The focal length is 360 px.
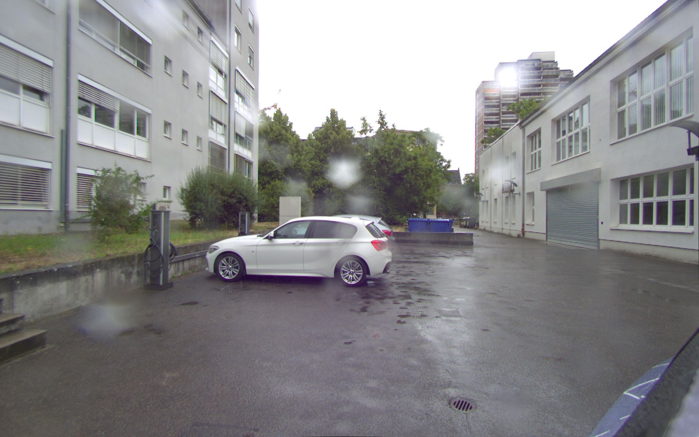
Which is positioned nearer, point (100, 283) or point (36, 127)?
point (100, 283)

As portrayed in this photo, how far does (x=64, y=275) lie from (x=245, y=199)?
9849 mm

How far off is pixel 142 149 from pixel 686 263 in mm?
20696

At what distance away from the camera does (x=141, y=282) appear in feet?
22.8

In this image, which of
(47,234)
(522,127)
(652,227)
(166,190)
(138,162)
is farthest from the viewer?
(522,127)

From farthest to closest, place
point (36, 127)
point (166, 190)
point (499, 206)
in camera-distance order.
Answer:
point (499, 206), point (166, 190), point (36, 127)

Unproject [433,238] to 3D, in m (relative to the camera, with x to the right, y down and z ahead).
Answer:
(4.35, 1.13, 17.73)

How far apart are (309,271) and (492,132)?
47009 millimetres

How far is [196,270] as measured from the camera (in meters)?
8.96

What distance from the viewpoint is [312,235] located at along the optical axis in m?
7.76

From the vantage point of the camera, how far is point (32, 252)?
6313 mm

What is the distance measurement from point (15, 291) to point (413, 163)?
79.5ft

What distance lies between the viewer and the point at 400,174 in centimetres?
2620

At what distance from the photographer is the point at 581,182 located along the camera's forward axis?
18651mm

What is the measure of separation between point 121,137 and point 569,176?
2200 cm

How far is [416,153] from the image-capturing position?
2632 cm

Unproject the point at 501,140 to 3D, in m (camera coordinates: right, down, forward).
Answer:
(14.75, -6.69, 33.98)

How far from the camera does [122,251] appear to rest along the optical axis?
6971mm

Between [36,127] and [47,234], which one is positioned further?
[36,127]

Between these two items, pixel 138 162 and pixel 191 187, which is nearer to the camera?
pixel 191 187

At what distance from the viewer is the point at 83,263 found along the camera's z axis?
5517 mm

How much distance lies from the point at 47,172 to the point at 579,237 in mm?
23426

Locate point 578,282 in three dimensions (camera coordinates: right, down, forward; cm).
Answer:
(534, 148, 825)
